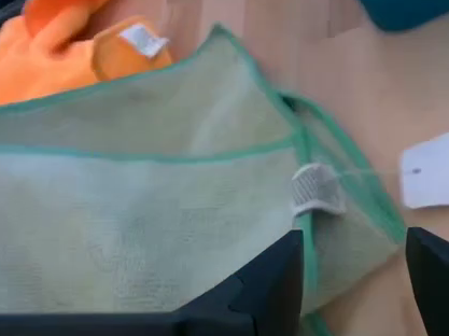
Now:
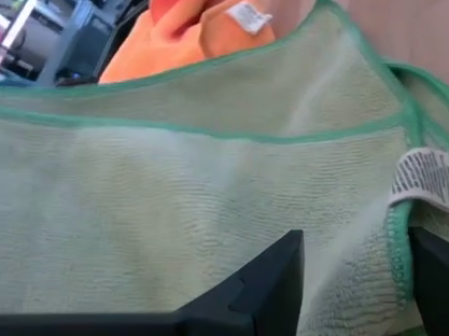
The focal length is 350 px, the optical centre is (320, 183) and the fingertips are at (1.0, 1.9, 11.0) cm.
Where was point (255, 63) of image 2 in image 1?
[154, 86]
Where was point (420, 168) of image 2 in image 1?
[315, 182]
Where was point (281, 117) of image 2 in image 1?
[183, 139]
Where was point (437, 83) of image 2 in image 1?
[319, 109]
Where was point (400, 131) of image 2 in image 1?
[292, 151]
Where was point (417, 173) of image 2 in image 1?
[313, 186]
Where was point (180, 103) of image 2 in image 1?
[74, 126]
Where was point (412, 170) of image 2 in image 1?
[309, 184]
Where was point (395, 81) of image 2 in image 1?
[286, 107]
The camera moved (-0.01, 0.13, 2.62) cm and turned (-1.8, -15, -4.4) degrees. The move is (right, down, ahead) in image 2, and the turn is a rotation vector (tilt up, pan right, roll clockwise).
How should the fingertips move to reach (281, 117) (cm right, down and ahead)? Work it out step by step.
Match in image 1: (183, 139)
Lens distortion: small
Without the rotation = (183, 139) rotated by (1.8, 15, 4.4) degrees = (284, 124)
Shift in y = 124 - 117 = 7 px, too small to triangulate
Depth ≈ 21.6 cm
Right of the camera = (x - centre x) × depth / focal length = (281 - 320) × 21.6 / 350 = -2.4 cm
Down from the camera = (y - centre y) × depth / focal length = (117 - 183) × 21.6 / 350 = -4.1 cm
From the fingertips = (right, down, depth) - fingertips = (-2.4, -4.1, 21.6) - (1.0, 1.9, 11.0) = (-3.4, -6.0, 10.6) cm
Is that point where the fingertips would close? no
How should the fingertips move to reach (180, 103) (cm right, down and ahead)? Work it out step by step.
Match in image 1: (74, 126)
Lens distortion: small, but the parallax is too slight for a reliable depth
Depth ≈ 24.2 cm
Right of the camera = (x - centre x) × depth / focal length = (180 - 320) × 24.2 / 350 = -9.7 cm
Down from the camera = (y - centre y) × depth / focal length = (103 - 183) × 24.2 / 350 = -5.5 cm
From the fingertips = (right, down, depth) - fingertips = (-9.7, -5.5, 24.2) - (1.0, 1.9, 11.0) = (-10.7, -7.4, 13.2) cm
Is that point where the fingertips would close? no
